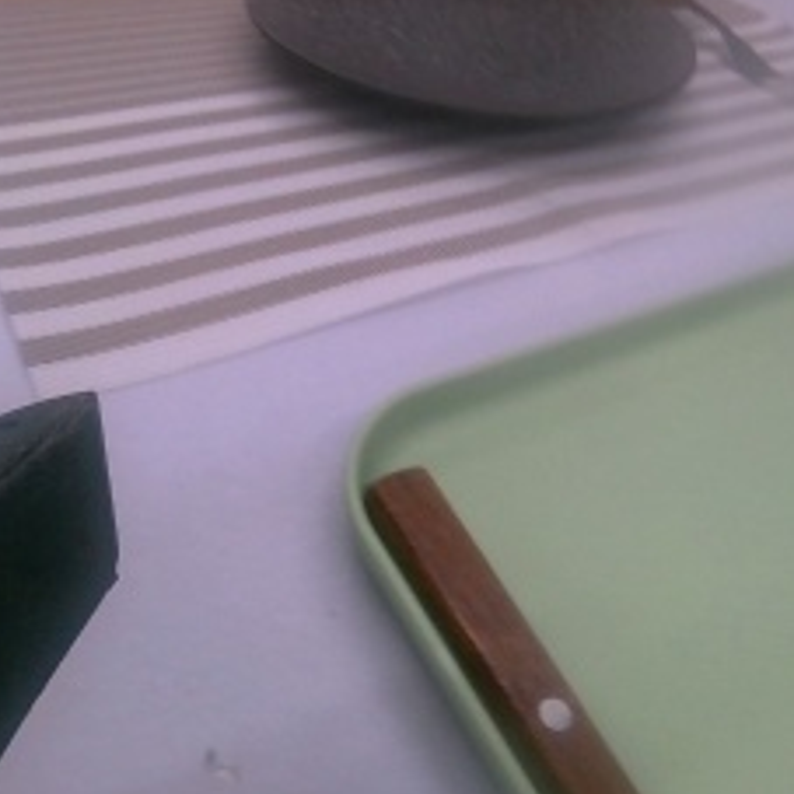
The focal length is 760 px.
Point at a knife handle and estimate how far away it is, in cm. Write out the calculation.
Position in the image: (505, 659)
Opposite edges: (471, 681), (536, 639)
Size in the image = √((536 - 471)² + (681 - 639)²) = 77 px
Actual size ≈ 1.5 cm
Distance = focal length × actual size / size in the image = 760 × 1.5 / 77 = 14.8 cm
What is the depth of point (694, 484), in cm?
19.5
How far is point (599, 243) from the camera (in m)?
0.273
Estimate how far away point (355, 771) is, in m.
0.141
